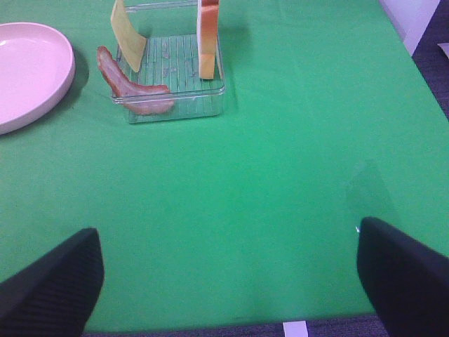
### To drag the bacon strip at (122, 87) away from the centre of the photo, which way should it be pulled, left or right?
Left

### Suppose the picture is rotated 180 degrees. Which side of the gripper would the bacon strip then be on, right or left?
Right

